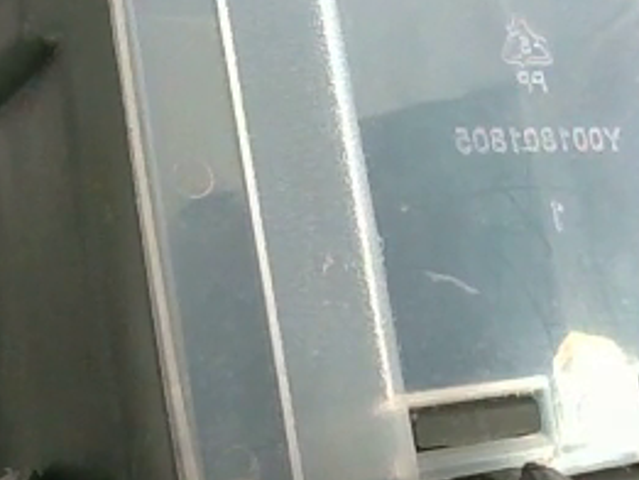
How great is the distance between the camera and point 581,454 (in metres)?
0.147

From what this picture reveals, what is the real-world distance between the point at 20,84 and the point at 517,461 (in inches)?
3.66

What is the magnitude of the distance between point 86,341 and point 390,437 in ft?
0.147

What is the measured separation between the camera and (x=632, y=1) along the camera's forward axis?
0.578 ft

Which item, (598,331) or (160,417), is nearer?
(160,417)

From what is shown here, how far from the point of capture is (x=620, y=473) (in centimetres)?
15.0

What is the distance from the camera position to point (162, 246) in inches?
5.15

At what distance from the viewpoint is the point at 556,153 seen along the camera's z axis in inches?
6.35

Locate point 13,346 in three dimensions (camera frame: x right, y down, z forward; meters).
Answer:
(-0.048, 0.017, 0.148)

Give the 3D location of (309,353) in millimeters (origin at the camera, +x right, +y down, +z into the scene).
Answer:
(-1, 16, 134)

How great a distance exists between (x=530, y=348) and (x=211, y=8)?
70mm

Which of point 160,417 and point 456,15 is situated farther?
point 456,15

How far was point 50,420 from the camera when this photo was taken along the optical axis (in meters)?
0.138

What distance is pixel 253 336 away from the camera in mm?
132

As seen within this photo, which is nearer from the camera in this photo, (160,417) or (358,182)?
(160,417)

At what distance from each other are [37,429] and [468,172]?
7.7 cm

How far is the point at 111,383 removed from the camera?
0.125 metres

